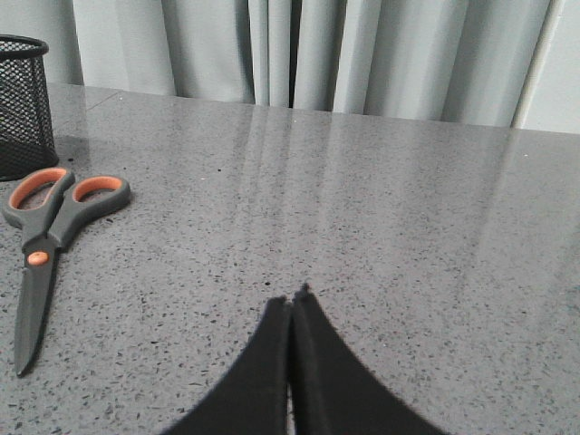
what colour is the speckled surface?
grey with darker specks
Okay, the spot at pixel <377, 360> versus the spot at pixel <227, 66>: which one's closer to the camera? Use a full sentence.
Out of the spot at pixel <377, 360> and the spot at pixel <227, 66>, closest to the camera is the spot at pixel <377, 360>.
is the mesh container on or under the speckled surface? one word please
on
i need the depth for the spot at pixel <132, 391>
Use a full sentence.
The spot at pixel <132, 391> sits 18.6 centimetres from the camera.
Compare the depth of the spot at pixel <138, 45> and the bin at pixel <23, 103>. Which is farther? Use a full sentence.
Out of the spot at pixel <138, 45> and the bin at pixel <23, 103>, the one further from the camera is the spot at pixel <138, 45>.
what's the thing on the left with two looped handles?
it's a pair of scissors.
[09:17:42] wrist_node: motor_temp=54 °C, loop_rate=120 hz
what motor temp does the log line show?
the motor temp is 54 °c.
